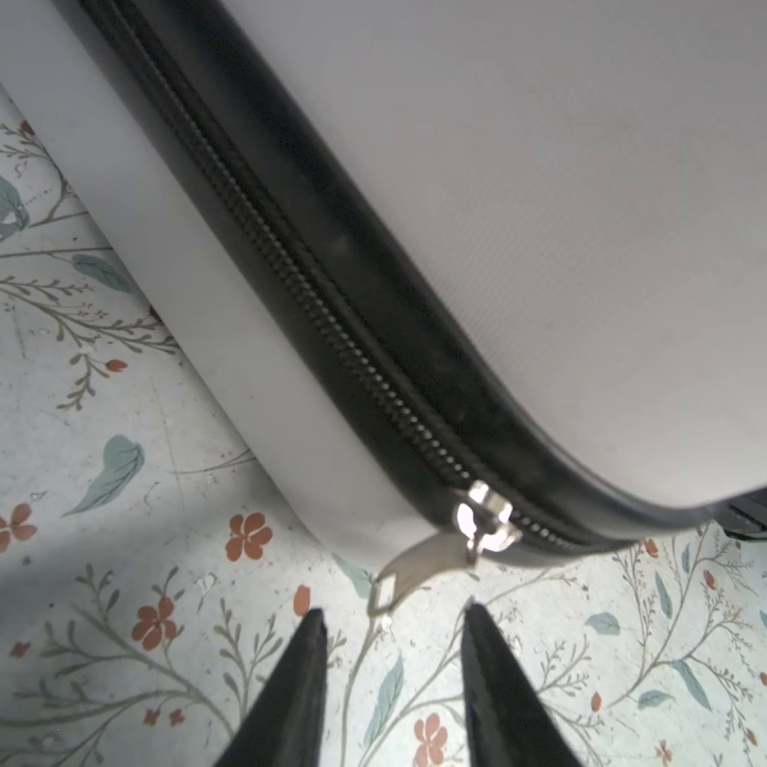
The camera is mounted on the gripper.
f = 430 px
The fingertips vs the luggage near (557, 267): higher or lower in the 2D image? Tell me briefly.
In the 2D image, the fingertips appear lower than the luggage near (557, 267).
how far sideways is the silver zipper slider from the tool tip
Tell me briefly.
1.7 cm right or so.
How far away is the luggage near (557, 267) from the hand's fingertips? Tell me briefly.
About 7.9 cm from the luggage near (557, 267).
